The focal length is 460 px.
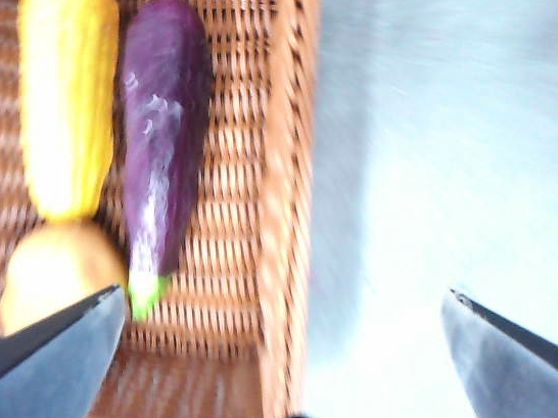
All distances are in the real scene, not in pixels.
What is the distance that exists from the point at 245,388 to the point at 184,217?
0.159 metres

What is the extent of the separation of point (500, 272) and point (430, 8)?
142 mm

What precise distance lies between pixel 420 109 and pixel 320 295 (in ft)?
0.387

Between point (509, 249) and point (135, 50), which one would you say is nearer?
point (135, 50)

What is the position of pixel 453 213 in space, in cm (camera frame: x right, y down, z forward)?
(9.4, 0.2, 24.6)

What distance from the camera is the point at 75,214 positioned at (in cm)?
24.2

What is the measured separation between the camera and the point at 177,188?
0.756 ft

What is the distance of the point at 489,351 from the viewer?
8.6 cm

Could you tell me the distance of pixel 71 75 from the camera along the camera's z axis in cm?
22.3

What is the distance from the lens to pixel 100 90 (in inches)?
9.23

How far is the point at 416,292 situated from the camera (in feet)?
0.844

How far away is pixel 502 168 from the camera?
0.237m

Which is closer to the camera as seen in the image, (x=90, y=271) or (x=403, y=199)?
(x=90, y=271)

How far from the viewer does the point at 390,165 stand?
9.80 inches

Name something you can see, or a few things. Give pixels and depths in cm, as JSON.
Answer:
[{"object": "eggplant", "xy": [161, 138], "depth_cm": 21.9}]

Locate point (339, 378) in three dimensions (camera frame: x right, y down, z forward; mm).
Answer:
(12, 32, 88)

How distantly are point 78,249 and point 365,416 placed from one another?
0.637ft

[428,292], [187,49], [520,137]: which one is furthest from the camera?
[428,292]
